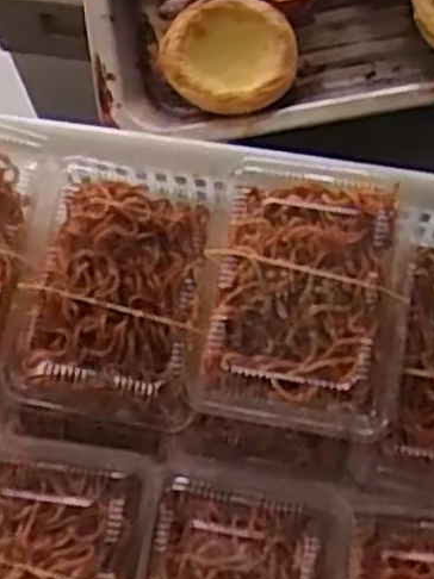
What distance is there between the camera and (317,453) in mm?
415

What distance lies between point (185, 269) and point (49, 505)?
119 mm

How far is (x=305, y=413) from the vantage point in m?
0.387

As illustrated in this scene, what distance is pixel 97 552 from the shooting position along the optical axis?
39.2cm

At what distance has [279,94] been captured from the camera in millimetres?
465

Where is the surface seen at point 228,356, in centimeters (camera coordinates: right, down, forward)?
(0.5, 2.9, 39.1)

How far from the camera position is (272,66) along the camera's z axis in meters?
0.462

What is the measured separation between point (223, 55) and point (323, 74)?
0.195ft

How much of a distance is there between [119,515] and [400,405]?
131 millimetres

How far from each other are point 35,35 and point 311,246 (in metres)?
0.261

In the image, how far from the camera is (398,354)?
39.4 centimetres

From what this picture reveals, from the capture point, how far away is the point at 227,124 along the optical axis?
45.7 cm

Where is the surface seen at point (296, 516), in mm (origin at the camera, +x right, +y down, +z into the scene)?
(34, 98, 401)

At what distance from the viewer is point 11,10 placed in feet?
1.712

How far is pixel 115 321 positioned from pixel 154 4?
0.204 meters

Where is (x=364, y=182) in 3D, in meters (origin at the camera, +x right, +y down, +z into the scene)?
(0.067, -0.049, 0.400)

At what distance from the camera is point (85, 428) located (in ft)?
1.428

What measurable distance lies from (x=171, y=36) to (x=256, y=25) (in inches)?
1.85
